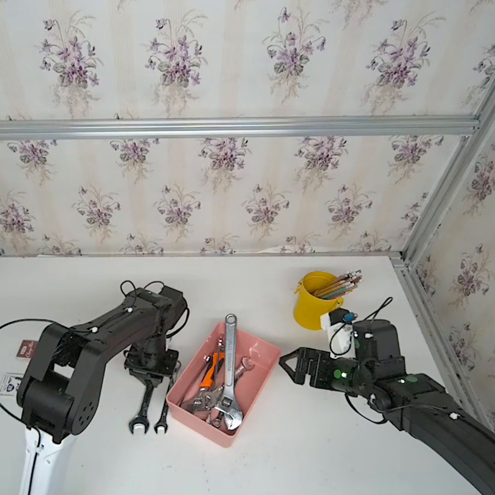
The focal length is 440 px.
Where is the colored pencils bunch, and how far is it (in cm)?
(342, 285), 96.3 cm
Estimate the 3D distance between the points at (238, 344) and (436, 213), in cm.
64.5
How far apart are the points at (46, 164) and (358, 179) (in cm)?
76.7
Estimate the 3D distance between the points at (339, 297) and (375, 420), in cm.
35.5
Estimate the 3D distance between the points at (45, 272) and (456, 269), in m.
1.073
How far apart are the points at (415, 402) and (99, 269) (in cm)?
92.1
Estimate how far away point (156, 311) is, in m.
0.737
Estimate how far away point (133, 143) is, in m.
1.023
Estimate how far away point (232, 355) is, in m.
0.954
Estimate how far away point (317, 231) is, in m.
1.225
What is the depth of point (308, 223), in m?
1.211
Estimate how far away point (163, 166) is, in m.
1.068
